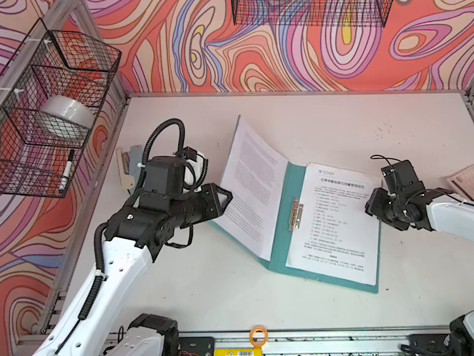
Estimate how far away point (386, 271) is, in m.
0.87
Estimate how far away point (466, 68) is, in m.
1.23
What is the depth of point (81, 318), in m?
0.43
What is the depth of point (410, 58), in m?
1.19
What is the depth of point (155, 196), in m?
0.59
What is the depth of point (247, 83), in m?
1.25
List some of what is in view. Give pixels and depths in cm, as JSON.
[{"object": "orange ring", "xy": [256, 328], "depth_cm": 77.1}, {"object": "white tape roll", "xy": [75, 110], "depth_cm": 77.2}]
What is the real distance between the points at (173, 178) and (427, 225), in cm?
46.1
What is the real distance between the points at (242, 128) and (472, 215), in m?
0.55
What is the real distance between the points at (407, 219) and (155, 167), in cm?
47.8
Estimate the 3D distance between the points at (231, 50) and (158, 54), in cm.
23.2
